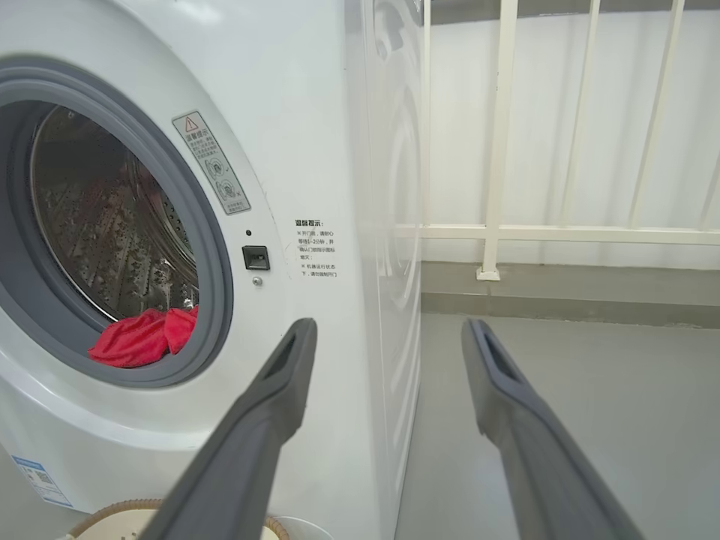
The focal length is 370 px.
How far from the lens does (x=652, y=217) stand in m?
1.091

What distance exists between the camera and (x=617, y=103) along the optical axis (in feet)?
3.423

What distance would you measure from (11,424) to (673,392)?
1208mm

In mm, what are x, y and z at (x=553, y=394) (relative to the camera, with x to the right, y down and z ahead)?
(427, 276, 779)

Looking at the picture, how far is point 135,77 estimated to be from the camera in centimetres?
29.0

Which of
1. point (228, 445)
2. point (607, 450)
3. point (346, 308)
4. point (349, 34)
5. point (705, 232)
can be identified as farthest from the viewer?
point (705, 232)

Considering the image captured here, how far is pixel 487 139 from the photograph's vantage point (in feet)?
3.775

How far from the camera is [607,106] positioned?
3.460 ft

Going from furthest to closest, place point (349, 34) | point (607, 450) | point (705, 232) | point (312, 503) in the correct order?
point (705, 232)
point (607, 450)
point (312, 503)
point (349, 34)

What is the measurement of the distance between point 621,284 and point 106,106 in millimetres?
1291

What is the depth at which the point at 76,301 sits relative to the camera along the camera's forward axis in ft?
1.632

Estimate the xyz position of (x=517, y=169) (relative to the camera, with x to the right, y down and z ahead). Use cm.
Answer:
(50.1, -32.2, 117.9)

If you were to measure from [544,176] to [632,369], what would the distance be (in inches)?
24.85

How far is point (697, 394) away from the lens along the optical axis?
73.5cm

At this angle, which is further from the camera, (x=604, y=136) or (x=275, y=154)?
(x=604, y=136)

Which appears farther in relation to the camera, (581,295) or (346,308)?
(581,295)

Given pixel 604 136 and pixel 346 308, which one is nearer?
pixel 346 308

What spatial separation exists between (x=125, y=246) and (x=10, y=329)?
275mm

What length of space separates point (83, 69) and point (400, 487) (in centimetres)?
62.3

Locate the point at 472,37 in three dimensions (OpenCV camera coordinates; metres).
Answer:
(0.319, -0.663, 1.078)

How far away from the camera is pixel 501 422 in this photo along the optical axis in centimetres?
7.6

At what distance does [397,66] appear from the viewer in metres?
0.375

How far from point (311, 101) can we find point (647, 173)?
112.3 cm
